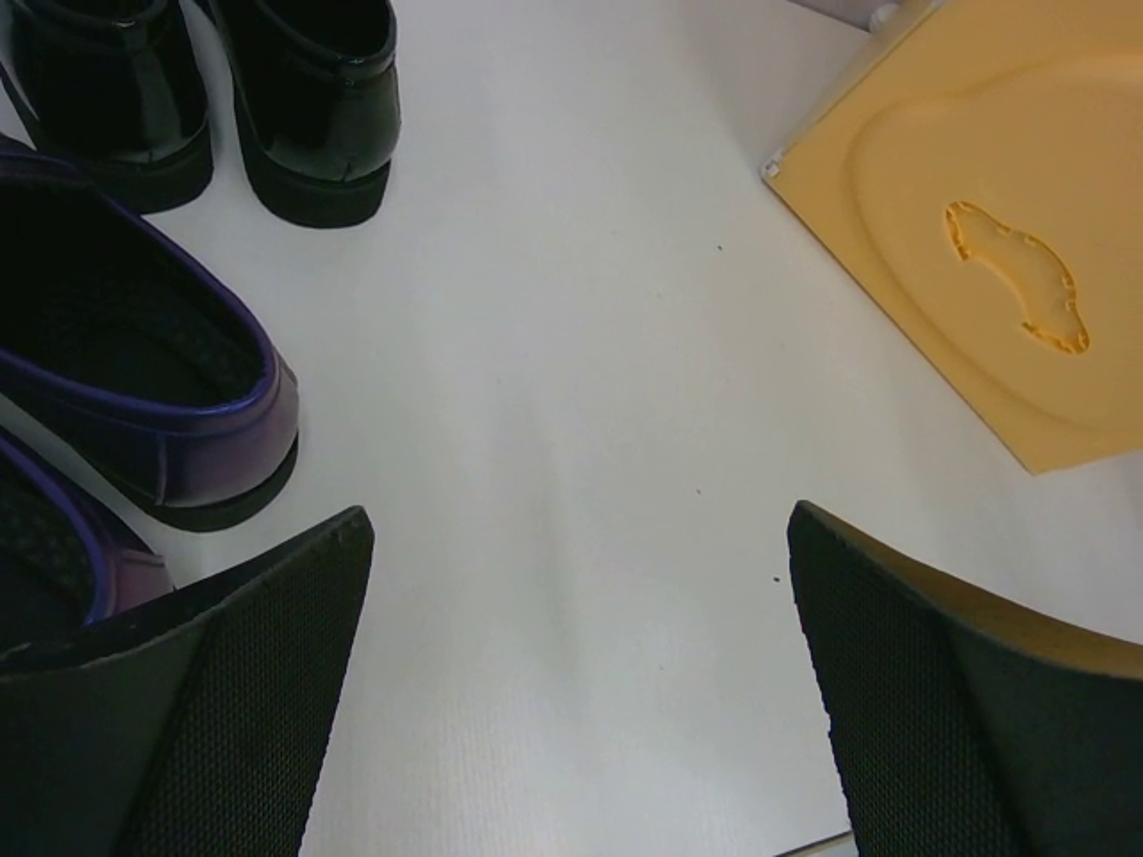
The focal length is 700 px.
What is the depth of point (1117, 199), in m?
0.425
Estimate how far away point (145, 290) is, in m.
0.294
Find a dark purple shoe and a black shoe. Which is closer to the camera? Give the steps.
Dark purple shoe: pixel (90, 561), depth ~ 20.5 cm
Black shoe: pixel (311, 61), depth ~ 30.0 cm
Comparison: 20.5 < 30.0
Closer: dark purple shoe
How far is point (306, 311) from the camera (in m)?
0.365
